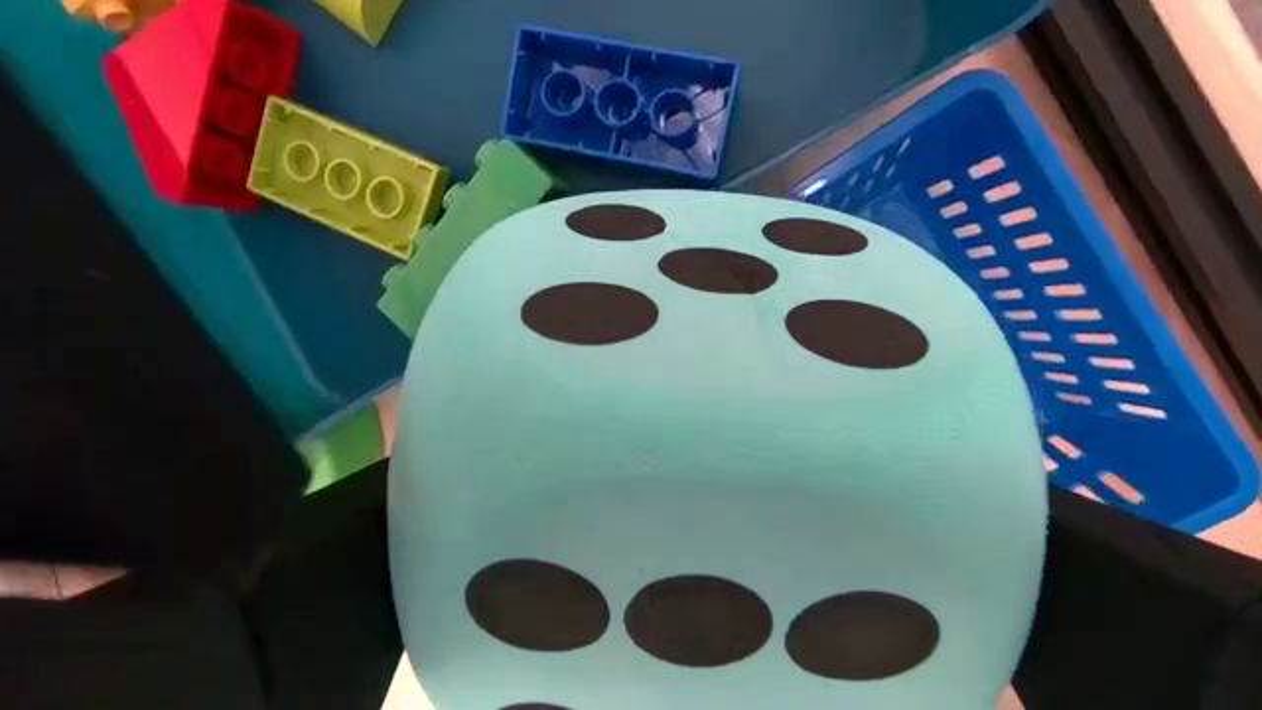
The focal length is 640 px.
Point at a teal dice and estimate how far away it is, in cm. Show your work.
Position in the image: (720, 480)
Endpoints: (395, 450), (1040, 450)
Apparent size = 1040 - 395 = 645 px
Actual size ≈ 7.5 cm
Depth = focal length * actual size / apparent size = 640 * 7.5 / 645 = 7.4 cm
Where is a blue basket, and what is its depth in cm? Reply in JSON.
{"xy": [957, 178], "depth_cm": 16.7}
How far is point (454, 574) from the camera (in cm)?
7.4
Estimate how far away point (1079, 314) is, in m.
0.155
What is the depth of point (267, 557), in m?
0.065
